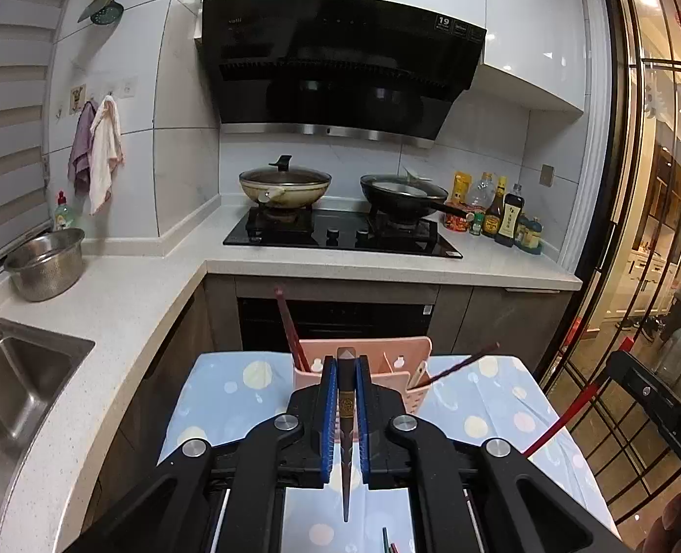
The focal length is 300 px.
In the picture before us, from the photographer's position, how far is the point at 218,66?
0.775m

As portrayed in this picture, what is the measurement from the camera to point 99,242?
69.4cm

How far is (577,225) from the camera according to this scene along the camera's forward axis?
904 mm

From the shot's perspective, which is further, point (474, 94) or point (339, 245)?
point (474, 94)

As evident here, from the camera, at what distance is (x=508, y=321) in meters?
0.955

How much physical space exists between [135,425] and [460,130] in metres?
1.526

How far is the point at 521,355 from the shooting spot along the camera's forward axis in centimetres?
105.5

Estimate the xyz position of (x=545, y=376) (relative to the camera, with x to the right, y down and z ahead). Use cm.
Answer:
(94.6, 45.4, 109.7)

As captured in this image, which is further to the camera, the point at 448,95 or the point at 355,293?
the point at 448,95

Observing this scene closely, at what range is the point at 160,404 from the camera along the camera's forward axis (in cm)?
49.0

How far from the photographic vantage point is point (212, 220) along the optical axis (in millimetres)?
1050

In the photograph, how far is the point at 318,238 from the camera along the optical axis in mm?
952

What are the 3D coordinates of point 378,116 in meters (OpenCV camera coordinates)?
(0.147, -0.629, 1.054)

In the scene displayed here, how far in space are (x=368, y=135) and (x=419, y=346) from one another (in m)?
0.996

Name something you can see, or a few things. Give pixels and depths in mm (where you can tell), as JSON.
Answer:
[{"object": "glass door", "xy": [663, 262]}, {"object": "dark brown chopstick", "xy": [345, 457]}, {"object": "sink", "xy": [12, 374]}, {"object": "pink perforated utensil basket", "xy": [409, 355], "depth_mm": 409}, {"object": "steel bowl", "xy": [47, 264]}, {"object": "stove", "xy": [345, 232], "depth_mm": 1018}]

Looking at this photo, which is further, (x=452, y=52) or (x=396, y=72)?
(x=396, y=72)

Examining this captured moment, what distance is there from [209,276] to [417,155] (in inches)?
39.08

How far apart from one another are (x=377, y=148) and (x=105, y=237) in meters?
1.092
